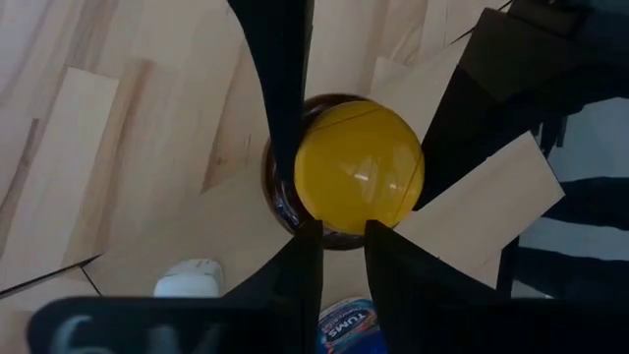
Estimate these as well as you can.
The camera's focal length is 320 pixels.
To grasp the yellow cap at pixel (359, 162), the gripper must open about 1.7 inches.
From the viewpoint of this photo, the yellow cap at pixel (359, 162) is 4.1 inches away.
